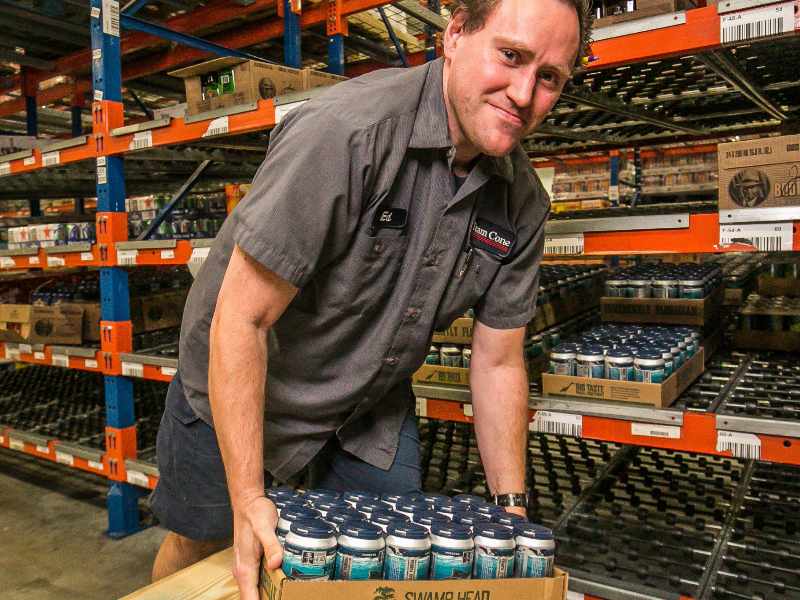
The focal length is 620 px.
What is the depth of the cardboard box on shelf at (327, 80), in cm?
298.4
